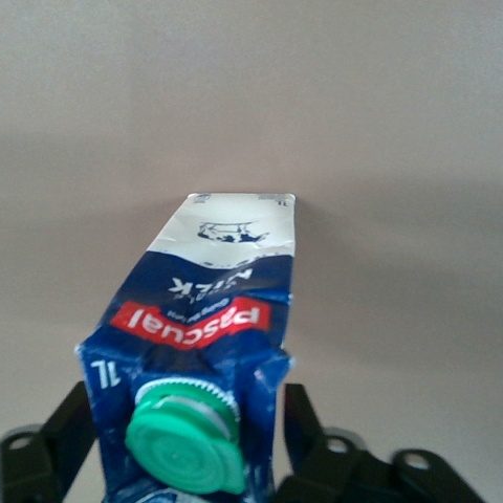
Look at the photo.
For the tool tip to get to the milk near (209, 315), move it 0.7 cm right, 4.1 cm up and 2.0 cm back.
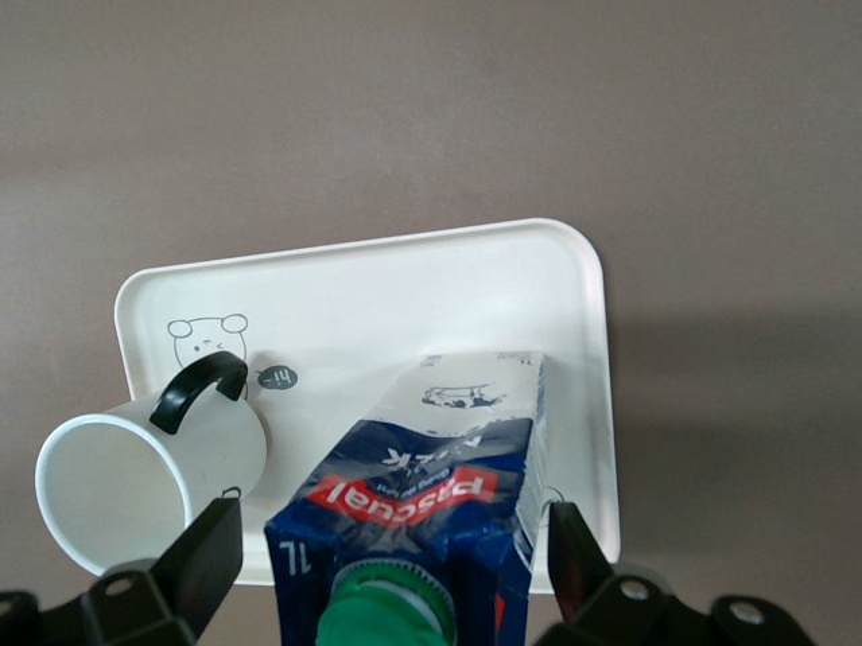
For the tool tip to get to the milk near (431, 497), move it 1.0 cm right, 1.5 cm up and 1.9 cm back.
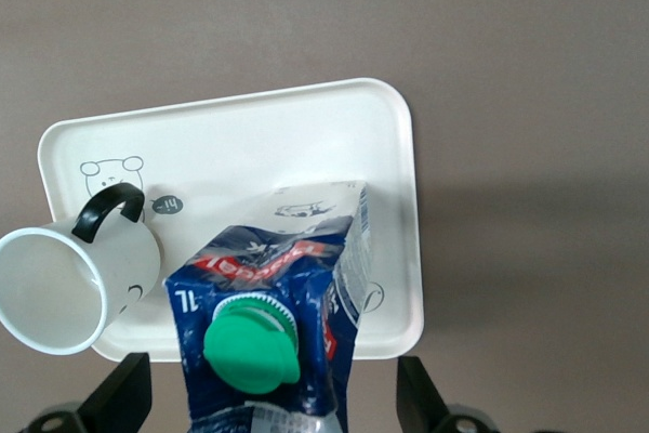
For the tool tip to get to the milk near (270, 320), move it 0.1 cm left, 2.8 cm up and 2.3 cm back.
